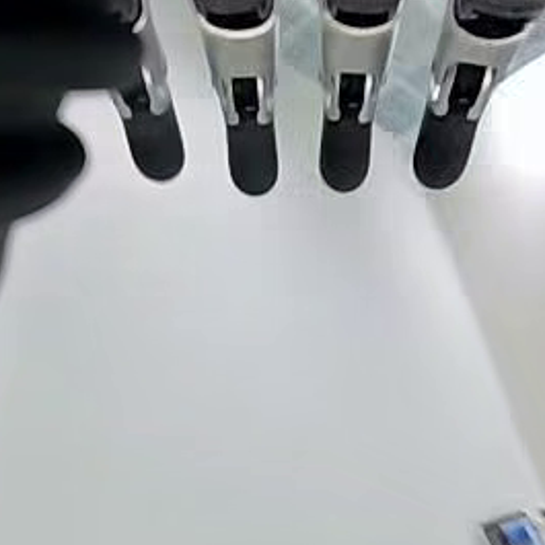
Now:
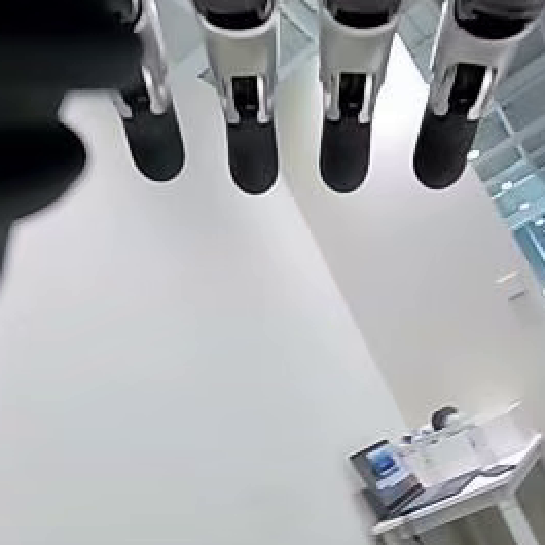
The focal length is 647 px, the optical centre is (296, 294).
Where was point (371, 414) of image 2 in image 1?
[507, 478]
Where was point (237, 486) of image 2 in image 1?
[365, 538]
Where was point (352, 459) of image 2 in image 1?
[483, 527]
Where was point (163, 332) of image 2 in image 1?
[307, 363]
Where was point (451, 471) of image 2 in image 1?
out of view
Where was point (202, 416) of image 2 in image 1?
[336, 457]
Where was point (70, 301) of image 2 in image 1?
[224, 322]
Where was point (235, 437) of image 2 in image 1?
[367, 484]
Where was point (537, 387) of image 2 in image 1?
out of view
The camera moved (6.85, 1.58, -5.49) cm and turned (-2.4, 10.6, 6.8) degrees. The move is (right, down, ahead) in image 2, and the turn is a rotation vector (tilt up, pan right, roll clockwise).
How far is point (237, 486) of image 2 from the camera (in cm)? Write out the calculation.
Same point in image 1: (365, 538)
Lens distortion: small
With the camera's turn undone = (365, 538) rotated by (2.4, -10.6, -6.8) degrees = (271, 503)
Disparity in x = 271 - 237 = 34 px
Pixels from centre = 271 - 296 = -25 px
Depth = (focal length * move right - pixels from centre * move ahead) / disparity = (647 * 6.85 - (-25) * (-5.49)) / 34 = (4431.95 - 137.25) / 34 = 4294.7 / 34 = 126.3 cm
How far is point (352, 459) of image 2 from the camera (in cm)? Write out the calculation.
Same point in image 1: (483, 527)
Lens distortion: small
With the camera's turn undone = (483, 527) rotated by (2.4, -10.6, -6.8) degrees = (380, 473)
Disparity in x = 380 - 352 = 28 px
Pixels from centre = 380 - 296 = 84 px
Depth = (focal length * move right - pixels from centre * move ahead) / disparity = (647 * 6.85 - 84 * (-5.49)) / 28 = (4431.95 - (-461.16)) / 28 = 4893.11 / 28 = 174.8 cm
